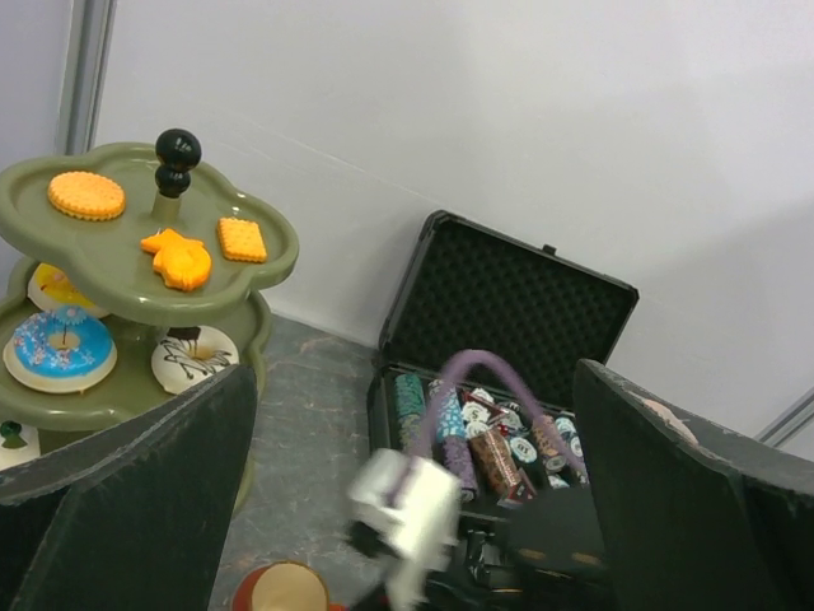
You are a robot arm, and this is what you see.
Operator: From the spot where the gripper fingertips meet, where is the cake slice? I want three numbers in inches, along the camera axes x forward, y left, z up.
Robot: (10.9, 12.7, -3.5)
